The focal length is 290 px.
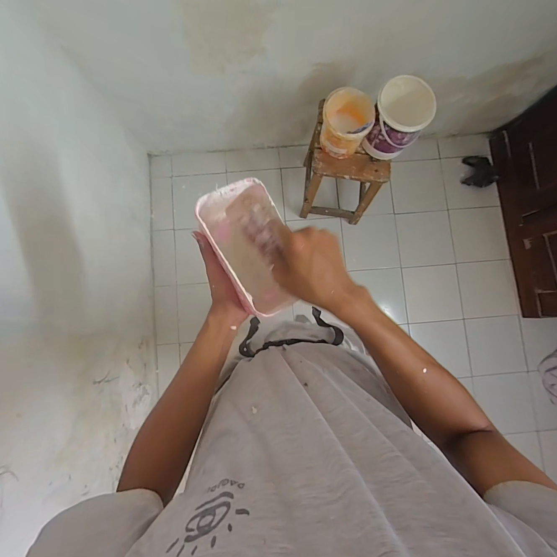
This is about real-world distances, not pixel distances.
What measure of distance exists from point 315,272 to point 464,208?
159.2 centimetres

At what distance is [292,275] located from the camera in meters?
0.340

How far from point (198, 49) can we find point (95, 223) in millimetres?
737

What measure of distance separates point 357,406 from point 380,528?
135 mm

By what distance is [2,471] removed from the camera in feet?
2.027

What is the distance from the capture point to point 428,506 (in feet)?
0.650

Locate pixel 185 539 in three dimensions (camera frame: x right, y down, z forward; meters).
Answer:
(-0.065, 0.182, 0.201)

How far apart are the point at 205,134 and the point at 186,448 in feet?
4.522

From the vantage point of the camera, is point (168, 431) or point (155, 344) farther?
point (155, 344)

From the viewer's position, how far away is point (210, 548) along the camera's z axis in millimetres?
188

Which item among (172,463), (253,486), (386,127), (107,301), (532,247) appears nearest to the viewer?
(253,486)

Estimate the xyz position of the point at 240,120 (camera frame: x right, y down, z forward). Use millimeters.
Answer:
(-176, -727, 1327)

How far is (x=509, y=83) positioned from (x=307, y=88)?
2.915 ft

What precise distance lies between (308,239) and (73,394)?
0.928m

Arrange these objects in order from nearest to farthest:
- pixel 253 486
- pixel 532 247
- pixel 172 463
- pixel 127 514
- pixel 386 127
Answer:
pixel 253 486 < pixel 127 514 < pixel 172 463 < pixel 386 127 < pixel 532 247

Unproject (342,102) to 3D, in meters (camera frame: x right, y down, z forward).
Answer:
(0.215, -0.588, 0.966)

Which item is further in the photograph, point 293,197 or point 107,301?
point 293,197

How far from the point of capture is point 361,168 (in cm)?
108.1

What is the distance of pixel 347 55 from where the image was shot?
1066 mm

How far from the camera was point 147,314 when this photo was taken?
4.607ft

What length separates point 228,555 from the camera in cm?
18.2

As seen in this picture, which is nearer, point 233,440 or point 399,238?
point 233,440

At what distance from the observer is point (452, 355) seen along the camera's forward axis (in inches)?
60.28
